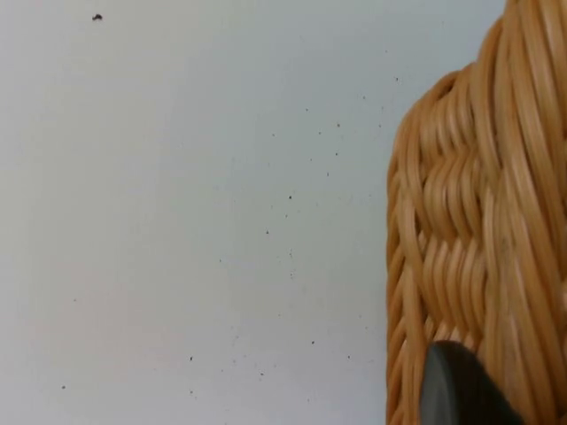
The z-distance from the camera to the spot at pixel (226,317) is 251 millimetres.
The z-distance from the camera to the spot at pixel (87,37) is 236 millimetres.
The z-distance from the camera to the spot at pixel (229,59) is 267 millimetres.
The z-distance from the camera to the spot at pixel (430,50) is 329 millimetres.
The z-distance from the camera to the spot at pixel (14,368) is 211 millimetres.
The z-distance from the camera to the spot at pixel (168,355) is 238 millimetres.
